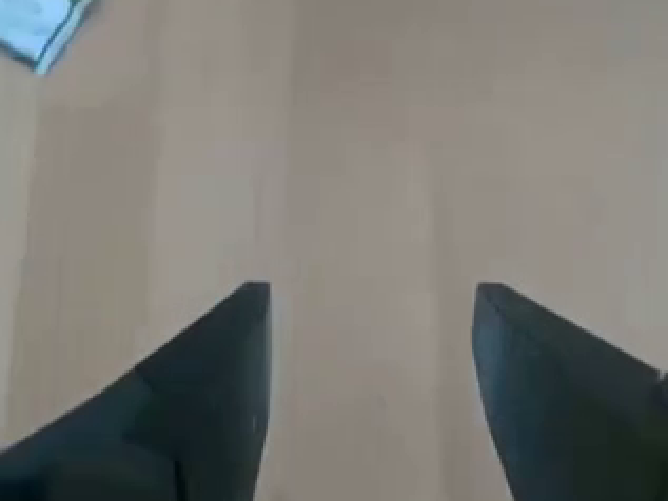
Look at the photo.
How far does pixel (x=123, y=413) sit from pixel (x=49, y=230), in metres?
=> 0.195 metres
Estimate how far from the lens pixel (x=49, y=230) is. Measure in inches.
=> 9.4 inches
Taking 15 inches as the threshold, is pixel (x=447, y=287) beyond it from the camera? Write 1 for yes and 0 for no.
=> 0
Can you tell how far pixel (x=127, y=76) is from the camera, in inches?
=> 9.7 inches
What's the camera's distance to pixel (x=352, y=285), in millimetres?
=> 228 millimetres
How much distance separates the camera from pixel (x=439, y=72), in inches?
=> 9.4 inches
